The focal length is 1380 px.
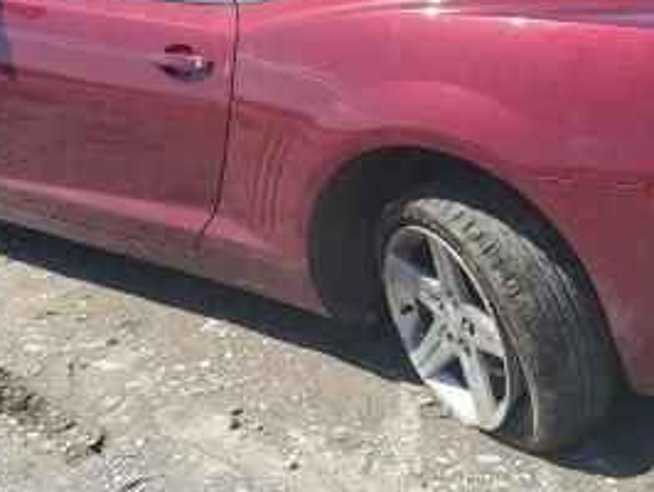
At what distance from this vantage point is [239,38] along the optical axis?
3760 mm

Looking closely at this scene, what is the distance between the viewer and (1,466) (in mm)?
3809

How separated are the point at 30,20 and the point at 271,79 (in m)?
1.11

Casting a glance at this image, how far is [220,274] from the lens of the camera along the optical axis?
4.08 m

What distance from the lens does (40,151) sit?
4464 mm

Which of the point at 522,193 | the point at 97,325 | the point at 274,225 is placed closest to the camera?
the point at 522,193

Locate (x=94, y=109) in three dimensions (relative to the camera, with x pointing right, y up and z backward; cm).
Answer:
(-70, 41, -418)

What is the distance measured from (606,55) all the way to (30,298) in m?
2.54

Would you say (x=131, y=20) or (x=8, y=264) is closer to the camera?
(x=131, y=20)

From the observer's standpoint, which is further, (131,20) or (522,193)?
(131,20)

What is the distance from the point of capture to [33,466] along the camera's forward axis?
149 inches

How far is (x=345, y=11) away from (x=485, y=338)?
0.90 metres

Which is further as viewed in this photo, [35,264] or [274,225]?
[35,264]

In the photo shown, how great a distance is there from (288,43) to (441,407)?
1082mm

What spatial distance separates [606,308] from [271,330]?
1.48m

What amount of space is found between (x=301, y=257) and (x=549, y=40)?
1.01 metres

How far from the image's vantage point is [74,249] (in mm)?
5232

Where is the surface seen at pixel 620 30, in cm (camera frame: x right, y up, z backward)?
(65, 48, -301)

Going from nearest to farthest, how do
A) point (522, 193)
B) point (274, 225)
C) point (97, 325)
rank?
point (522, 193) < point (274, 225) < point (97, 325)

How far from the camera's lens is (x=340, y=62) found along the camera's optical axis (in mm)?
3489

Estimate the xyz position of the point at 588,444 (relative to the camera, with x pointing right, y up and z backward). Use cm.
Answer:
(67, -50, -356)

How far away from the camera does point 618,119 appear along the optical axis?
117 inches

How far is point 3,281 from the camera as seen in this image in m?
5.02
